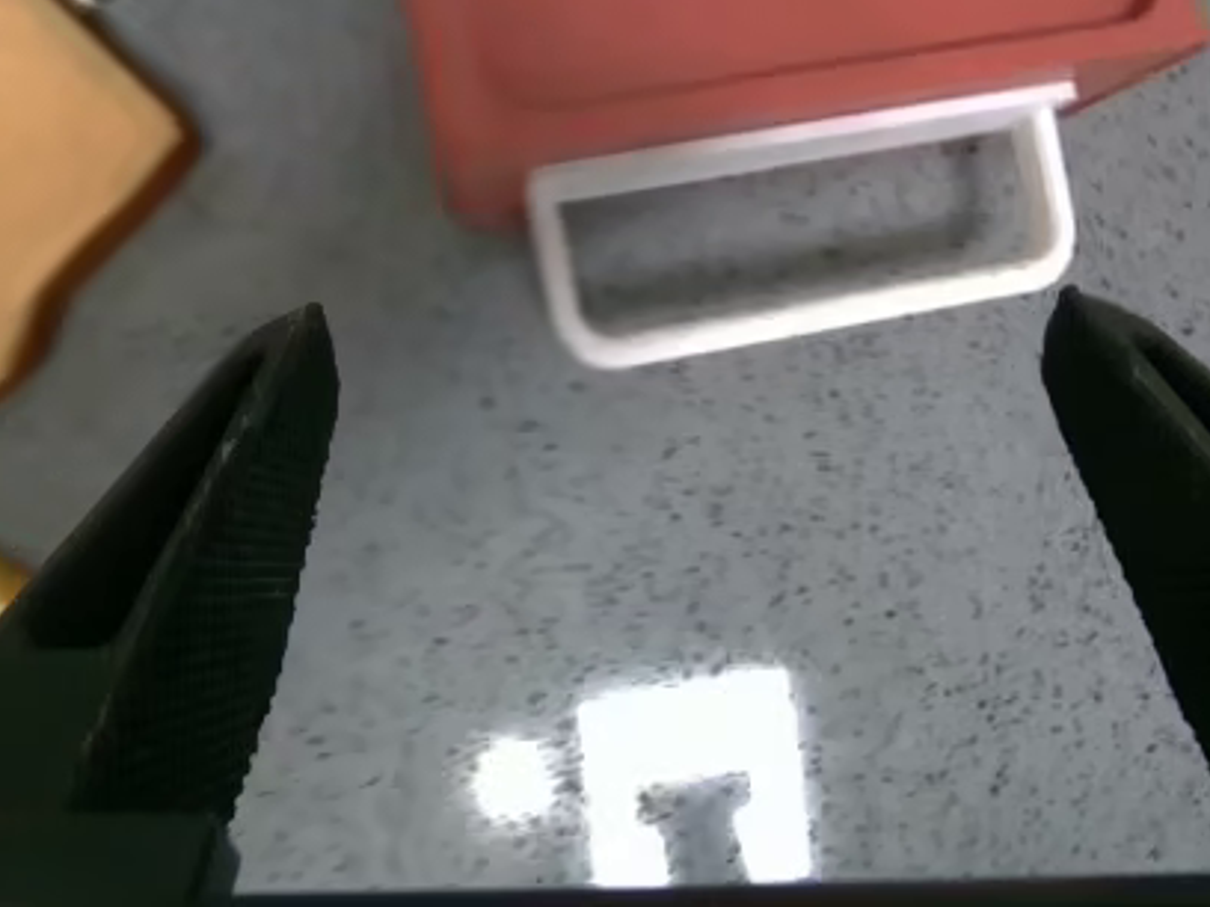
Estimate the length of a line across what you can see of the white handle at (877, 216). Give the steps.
Physical span ≈ 14.8 cm
Edge pixels: (542, 274), (1065, 185)
Span in pixels = √((1065 − 542)² + (274 − 185)²) = 531 px
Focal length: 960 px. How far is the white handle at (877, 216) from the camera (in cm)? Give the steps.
Depth = focal length × physical span / span in pixels = 960 × 14.8 / 531 = 26.8 cm
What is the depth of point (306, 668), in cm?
28.4
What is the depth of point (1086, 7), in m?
0.238
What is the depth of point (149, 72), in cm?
28.7
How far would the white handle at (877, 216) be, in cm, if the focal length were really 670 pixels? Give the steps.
Depth = focal length × physical span / span in pixels = 670 × 14.8 / 531 = 18.7 cm
